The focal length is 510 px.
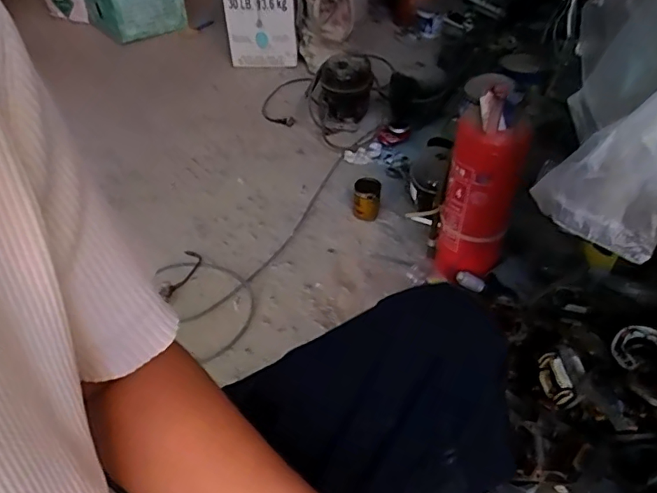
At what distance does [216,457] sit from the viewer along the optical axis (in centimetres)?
29.2

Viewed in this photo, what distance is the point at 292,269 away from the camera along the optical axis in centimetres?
112.8

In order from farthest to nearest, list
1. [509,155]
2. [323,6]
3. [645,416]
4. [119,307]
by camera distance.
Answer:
1. [323,6]
2. [509,155]
3. [645,416]
4. [119,307]

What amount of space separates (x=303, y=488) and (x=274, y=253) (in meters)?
0.91

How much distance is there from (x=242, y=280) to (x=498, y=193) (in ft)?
1.82

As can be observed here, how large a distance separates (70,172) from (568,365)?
75.2 cm

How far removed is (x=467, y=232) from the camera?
98.5cm

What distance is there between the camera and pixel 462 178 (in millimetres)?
920

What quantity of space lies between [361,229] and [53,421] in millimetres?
1066

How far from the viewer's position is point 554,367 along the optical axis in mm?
769

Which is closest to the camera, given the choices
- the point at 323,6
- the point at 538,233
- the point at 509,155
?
the point at 509,155

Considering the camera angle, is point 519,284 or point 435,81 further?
point 435,81

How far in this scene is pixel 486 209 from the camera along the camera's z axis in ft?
3.03

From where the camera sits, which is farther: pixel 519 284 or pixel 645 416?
pixel 519 284

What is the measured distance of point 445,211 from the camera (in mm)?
1006

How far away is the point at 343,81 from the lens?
150.7 cm

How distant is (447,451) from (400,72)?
52.21 inches

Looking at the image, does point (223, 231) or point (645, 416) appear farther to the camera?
point (223, 231)

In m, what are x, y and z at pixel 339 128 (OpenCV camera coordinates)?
(0.033, -0.366, 1.578)

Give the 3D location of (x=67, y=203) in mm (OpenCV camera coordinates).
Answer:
(-110, -18, 215)

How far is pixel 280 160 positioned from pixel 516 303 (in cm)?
78.6

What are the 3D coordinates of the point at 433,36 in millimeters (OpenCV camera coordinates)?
(439, -873, 2120)

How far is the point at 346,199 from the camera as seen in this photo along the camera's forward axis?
4.278 ft
